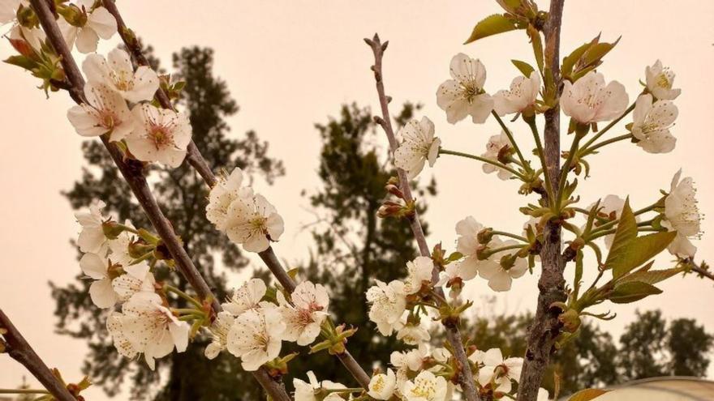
The young green leaf @ (632, 292) and the open blossom facing camera @ (682, 215) are 5.2 cm apart.
In real life, the open blossom facing camera @ (682, 215) is about 3.4 cm long.
The range from the camera to the open blossom facing camera @ (682, 215) is 39.1 cm.
